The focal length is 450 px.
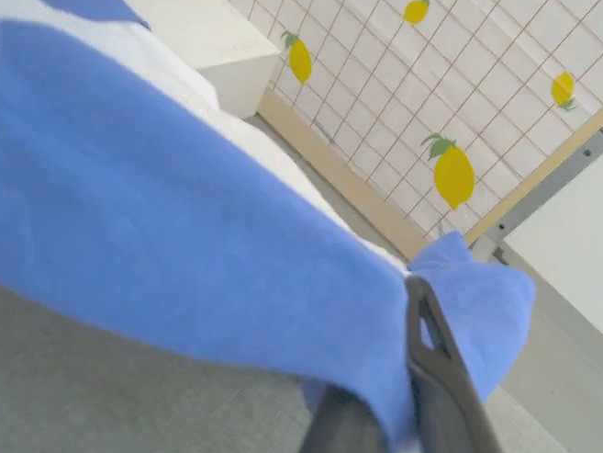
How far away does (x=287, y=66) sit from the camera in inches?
32.13

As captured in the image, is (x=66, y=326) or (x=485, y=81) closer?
(x=66, y=326)

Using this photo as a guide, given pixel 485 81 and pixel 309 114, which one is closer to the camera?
pixel 485 81

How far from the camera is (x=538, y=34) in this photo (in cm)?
54.6

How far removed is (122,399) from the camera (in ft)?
0.59

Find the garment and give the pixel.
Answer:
(118, 194)

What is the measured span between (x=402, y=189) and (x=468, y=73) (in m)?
0.23

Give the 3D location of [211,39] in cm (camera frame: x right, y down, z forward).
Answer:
(-13.8, -29.5, 75.5)

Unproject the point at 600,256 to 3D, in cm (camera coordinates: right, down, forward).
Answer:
(55.8, 5.5, 76.0)

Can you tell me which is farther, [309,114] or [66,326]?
[309,114]

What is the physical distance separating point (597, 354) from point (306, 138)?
744mm

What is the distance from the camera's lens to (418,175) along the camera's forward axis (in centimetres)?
74.0

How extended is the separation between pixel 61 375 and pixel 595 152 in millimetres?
788

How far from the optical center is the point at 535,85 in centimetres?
57.1

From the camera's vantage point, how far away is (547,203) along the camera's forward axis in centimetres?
78.4

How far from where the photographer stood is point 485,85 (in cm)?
61.4

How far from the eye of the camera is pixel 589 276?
0.79 metres

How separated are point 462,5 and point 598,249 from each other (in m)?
0.51
